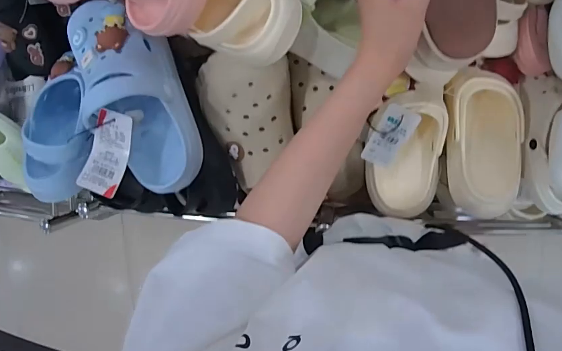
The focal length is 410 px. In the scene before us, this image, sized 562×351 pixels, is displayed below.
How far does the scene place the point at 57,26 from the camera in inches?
19.70

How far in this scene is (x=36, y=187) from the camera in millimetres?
422

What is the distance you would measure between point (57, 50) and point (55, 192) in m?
0.223

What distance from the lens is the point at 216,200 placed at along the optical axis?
50.2 centimetres

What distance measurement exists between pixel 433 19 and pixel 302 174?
0.547 ft

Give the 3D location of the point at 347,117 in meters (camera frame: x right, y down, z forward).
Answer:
(0.052, -0.045, 0.319)

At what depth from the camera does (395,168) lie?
0.515 meters

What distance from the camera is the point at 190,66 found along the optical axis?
0.569 metres

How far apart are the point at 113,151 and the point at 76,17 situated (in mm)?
176

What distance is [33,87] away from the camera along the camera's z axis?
1.902ft

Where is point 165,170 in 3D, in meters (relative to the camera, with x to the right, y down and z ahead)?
(-0.126, -0.005, 0.436)

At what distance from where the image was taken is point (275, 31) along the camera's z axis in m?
0.368

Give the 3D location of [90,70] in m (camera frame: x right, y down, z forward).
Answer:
(-0.209, -0.108, 0.402)

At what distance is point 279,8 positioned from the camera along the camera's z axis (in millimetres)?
365

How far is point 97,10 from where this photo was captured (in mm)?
418
